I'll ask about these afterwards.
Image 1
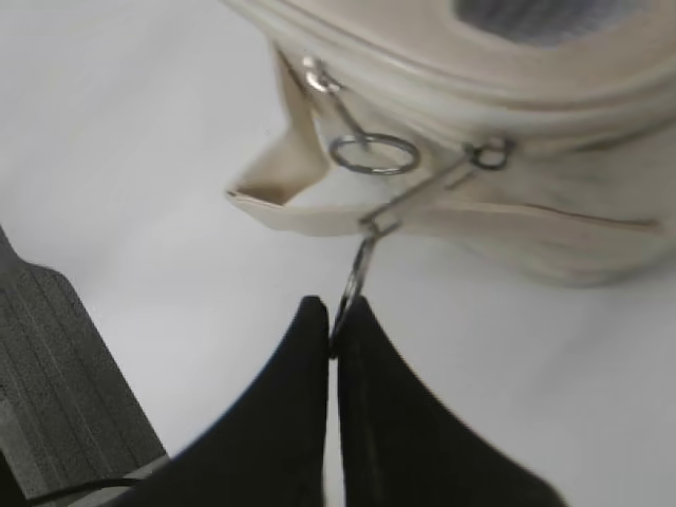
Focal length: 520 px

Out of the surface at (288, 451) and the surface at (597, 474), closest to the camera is the surface at (288, 451).
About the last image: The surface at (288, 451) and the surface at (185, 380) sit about seven inches from each other.
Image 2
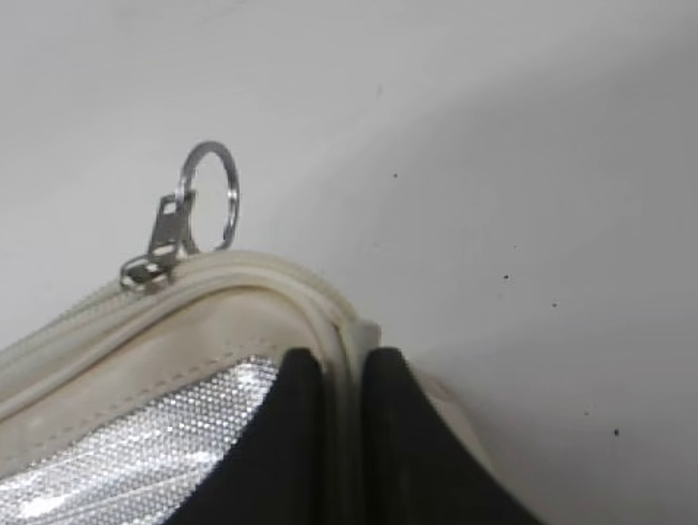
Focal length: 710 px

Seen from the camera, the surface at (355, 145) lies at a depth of ten inches.
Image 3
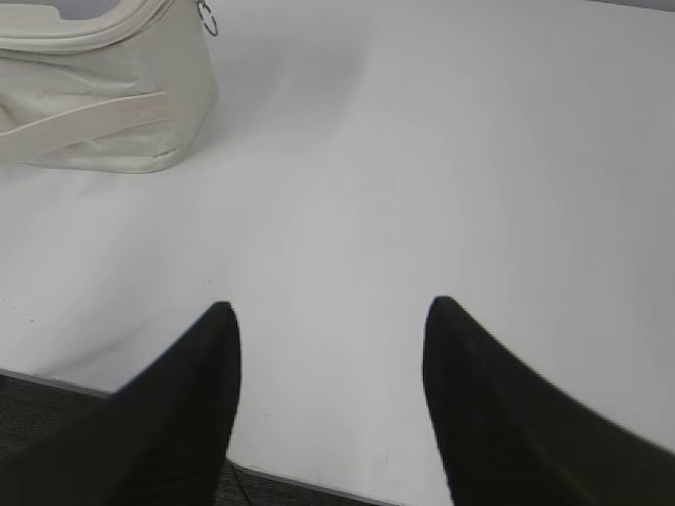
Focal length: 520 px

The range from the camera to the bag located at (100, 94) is fourteen inches.
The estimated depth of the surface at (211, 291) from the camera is fourteen inches.
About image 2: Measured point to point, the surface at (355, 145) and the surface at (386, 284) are two inches apart.
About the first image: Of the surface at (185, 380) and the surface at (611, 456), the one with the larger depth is the surface at (185, 380).
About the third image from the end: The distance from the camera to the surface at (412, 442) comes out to three inches.
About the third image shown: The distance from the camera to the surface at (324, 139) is eighteen inches.
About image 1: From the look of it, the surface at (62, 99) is thirteen inches from the camera.
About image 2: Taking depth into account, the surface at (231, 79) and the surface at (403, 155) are three inches apart.
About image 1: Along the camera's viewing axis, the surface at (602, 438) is seven inches out.
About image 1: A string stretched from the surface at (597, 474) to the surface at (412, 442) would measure five inches.
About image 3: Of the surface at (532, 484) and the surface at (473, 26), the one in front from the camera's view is the surface at (532, 484).
